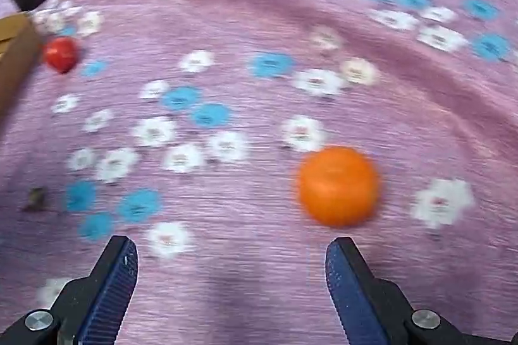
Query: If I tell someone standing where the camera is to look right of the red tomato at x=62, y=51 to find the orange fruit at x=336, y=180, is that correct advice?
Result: Yes.
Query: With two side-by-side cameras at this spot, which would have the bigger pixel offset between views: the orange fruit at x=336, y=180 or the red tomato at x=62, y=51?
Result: The orange fruit.
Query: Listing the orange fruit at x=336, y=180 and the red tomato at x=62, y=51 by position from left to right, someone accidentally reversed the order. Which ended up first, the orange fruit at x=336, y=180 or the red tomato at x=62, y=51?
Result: The orange fruit.
